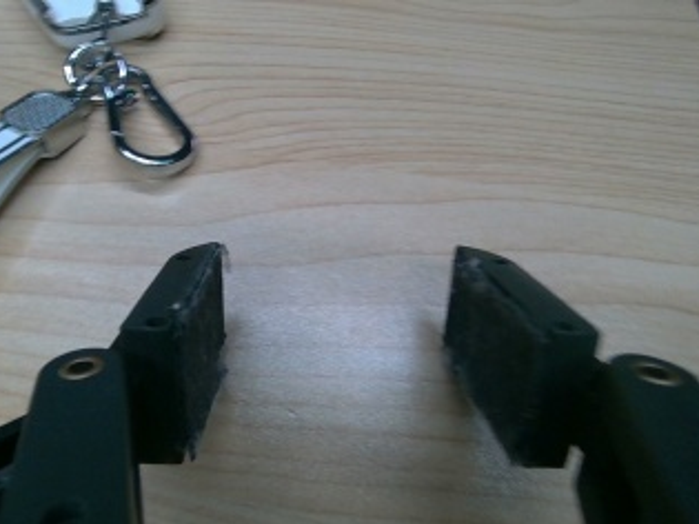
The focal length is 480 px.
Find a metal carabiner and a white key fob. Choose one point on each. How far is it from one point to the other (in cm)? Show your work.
Metal carabiner: at (165, 165), depth ≈ 12.8 cm
White key fob: at (76, 21), depth ≈ 14.8 cm
Difference across the image ≈ 5.9 cm
Depth difference = 14.8 − 12.8 = 2.0 cm
Distance = √(difference across the image² + depth difference²) = √(5.9² + 2.0²) = 6.2 cm
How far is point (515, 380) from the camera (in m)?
0.07
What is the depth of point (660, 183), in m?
0.13
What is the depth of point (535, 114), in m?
0.15
